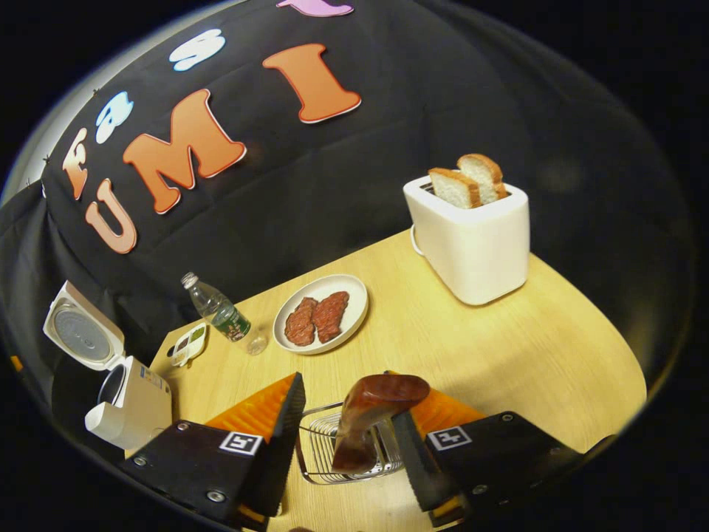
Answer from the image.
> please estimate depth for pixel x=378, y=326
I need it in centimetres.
37.1 centimetres.
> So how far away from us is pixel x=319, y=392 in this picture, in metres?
0.298 metres.
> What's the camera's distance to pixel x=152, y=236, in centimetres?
57.8 centimetres.
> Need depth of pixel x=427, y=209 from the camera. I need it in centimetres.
30.6 centimetres.
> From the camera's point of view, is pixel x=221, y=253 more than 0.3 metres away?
Yep.
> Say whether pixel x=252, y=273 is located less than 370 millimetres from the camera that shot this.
Nope.
